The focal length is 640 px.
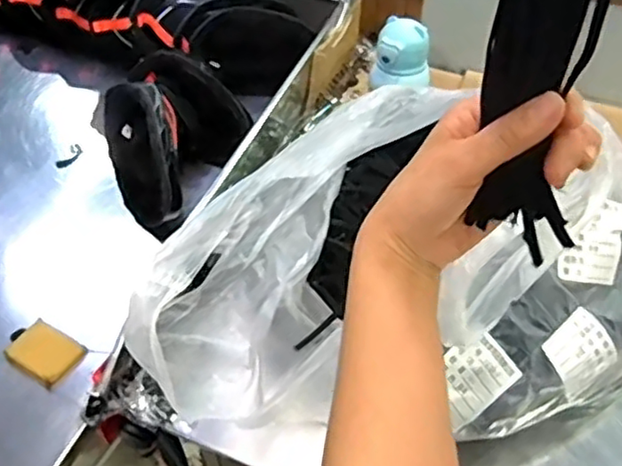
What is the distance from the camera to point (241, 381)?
1.834ft

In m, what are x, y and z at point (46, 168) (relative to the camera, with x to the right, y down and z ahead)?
(-0.370, -0.090, 0.901)

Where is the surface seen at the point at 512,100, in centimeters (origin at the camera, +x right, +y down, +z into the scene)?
(10.2, -6.7, 32.7)

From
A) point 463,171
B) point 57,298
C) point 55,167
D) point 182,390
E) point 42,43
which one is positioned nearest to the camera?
point 463,171

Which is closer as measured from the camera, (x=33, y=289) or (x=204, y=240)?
(x=204, y=240)

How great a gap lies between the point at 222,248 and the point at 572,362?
32.5 cm

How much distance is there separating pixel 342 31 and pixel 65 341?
1.953 ft

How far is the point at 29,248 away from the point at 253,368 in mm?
407

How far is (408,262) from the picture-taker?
0.357m

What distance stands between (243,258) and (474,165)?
0.307 m

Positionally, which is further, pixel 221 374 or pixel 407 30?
pixel 407 30

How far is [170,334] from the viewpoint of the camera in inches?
21.28

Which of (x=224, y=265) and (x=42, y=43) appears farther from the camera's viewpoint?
(x=42, y=43)

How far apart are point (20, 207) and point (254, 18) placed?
1.432 ft

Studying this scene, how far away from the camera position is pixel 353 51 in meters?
1.062

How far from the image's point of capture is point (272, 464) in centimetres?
61.9

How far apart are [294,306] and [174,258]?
0.125 meters

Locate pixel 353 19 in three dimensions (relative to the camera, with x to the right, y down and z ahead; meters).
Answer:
(0.069, -0.346, 1.040)

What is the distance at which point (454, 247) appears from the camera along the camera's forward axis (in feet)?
1.205

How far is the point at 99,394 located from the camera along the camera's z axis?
2.093 feet

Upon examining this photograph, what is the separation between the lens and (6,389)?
66.3 cm

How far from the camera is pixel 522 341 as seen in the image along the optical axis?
1.790 ft

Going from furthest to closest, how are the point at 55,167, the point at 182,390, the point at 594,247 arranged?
the point at 55,167 → the point at 594,247 → the point at 182,390
